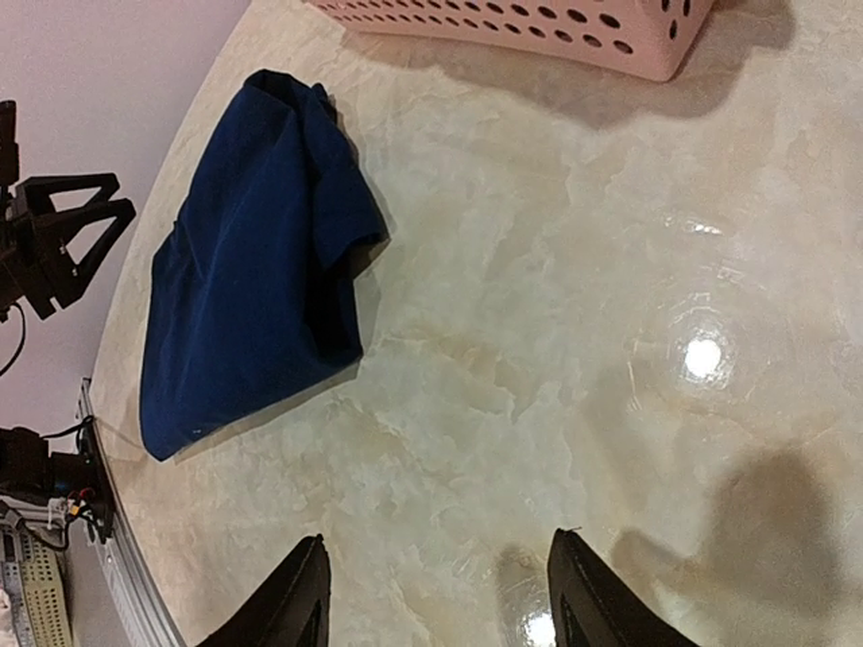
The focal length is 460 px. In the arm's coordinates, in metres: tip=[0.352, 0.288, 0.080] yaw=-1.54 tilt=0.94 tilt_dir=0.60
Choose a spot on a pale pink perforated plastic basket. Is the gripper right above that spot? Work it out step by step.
Pale pink perforated plastic basket: pixel (634, 37)
Where the gripper would land: (559, 519)
Error right in the image ≈ 0.065 m
Error up in the image ≈ 0.161 m
Image right, in the arm's axes = (cos(yaw), sin(yaw)) = (cos(-1.54), sin(-1.54)) = (0.031, -1.000)
Image up, in the arm's axes = (-sin(yaw), cos(yaw)) = (1.000, 0.031)
Move = error right · image right + error up · image up = 0.065 · (0.031, -1.000) + 0.161 · (1.000, 0.031) = (0.163, -0.060) m
Target = tip + move = (0.352, 0.288) + (0.163, -0.060) = (0.515, 0.228) m
Length of the move = √(0.163² + (-0.060)²) = 0.174 m
Lined up (within 0.02 m)? 0.174 ≥ 0.02, so no
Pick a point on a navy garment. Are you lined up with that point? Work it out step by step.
Navy garment: pixel (252, 309)
Where the gripper would land: (559, 519)
Error right in the image ≈ -0.136 m
Error up in the image ≈ 0.098 m
Image right, in the arm's axes = (cos(yaw), sin(yaw)) = (cos(-1.54), sin(-1.54)) = (0.031, -1.000)
Image up, in the arm's axes = (-sin(yaw), cos(yaw)) = (1.000, 0.031)
Move = error right · image right + error up · image up = -0.136 · (0.031, -1.000) + 0.098 · (1.000, 0.031) = (0.094, 0.139) m
Target = tip + move = (0.352, 0.288) + (0.094, 0.139) = (0.446, 0.427) m
Length of the move = √(0.094² + 0.139²) = 0.168 m
Lined up (within 0.02 m)? 0.168 ≥ 0.02, so no
